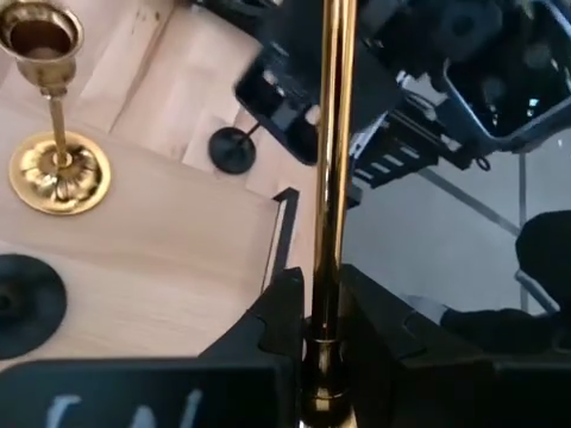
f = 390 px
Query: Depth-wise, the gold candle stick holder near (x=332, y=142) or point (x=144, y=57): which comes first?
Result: the gold candle stick holder near (x=332, y=142)
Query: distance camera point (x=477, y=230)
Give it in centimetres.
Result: about 212.6cm
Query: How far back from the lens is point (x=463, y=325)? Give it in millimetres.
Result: about 904mm
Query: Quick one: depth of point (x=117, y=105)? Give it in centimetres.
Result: about 47.7cm
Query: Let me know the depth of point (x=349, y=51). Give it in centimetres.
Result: about 8.0cm
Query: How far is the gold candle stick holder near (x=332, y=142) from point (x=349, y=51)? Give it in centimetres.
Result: about 1.9cm
